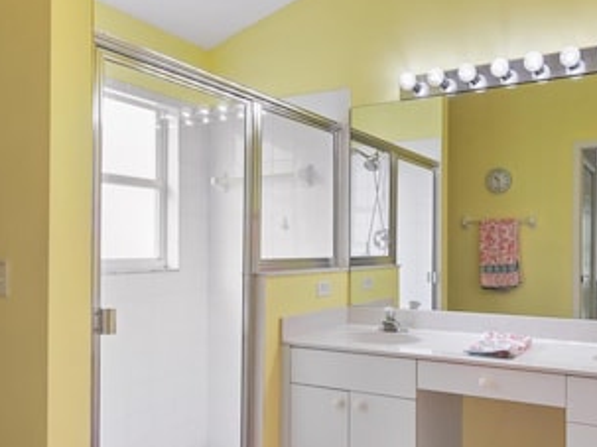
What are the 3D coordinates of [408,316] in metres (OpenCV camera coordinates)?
(0.58, 0.47, 2.76)

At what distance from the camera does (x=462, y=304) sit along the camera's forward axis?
2.60 meters

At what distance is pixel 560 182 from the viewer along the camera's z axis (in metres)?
2.34

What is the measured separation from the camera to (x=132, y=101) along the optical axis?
2.45 m

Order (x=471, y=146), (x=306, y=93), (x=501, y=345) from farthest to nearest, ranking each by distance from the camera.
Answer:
(x=306, y=93), (x=471, y=146), (x=501, y=345)

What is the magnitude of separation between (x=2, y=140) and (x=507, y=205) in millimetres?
1973

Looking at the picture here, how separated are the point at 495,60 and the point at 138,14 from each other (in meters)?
1.95

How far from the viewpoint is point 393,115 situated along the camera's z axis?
9.46 ft

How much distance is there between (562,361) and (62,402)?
5.45 ft

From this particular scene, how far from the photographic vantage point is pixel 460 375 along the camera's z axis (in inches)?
80.8

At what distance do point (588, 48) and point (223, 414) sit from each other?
2.38 m

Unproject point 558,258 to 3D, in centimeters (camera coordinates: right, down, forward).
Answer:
(117, 16, 233)

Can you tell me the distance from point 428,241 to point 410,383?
0.82 metres

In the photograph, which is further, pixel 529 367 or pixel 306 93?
pixel 306 93

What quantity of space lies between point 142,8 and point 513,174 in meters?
2.16

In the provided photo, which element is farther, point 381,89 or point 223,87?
point 381,89

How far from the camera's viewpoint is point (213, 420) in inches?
112

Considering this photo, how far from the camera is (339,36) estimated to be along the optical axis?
3067 mm

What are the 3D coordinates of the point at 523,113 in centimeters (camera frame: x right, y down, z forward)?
(105, -51, 243)

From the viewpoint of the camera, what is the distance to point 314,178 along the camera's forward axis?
2.97m

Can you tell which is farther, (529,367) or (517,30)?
(517,30)

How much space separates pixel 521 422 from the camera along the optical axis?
2.43 meters

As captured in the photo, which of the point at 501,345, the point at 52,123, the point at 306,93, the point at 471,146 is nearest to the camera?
the point at 52,123
